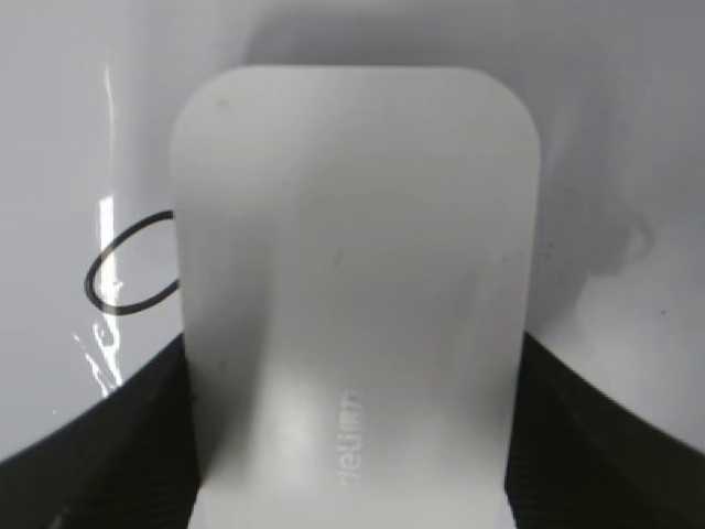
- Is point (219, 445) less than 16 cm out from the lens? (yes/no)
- Yes.
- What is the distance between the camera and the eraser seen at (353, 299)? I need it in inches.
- Estimated at 3.7 in.
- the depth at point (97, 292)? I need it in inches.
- Approximately 6.4 in.
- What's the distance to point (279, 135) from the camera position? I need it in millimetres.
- Approximately 86 mm.
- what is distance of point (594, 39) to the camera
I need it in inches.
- Point (594, 39) sits about 4.7 in away.
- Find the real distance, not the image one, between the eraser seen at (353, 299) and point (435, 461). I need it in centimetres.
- 3.6 cm or so.
